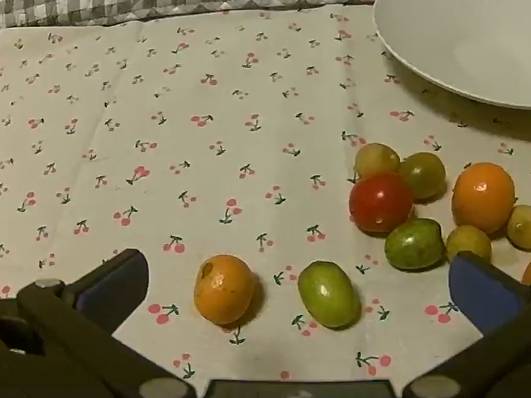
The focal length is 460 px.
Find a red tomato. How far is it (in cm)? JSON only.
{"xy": [381, 202], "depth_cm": 25.5}
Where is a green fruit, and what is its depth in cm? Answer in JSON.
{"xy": [328, 293], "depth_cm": 21.9}
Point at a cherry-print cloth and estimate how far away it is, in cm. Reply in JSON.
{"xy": [118, 132], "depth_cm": 34.2}
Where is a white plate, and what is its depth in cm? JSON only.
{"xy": [490, 39], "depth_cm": 40.4}
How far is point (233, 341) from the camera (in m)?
0.225
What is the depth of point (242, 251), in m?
0.264
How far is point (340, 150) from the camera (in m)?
0.315
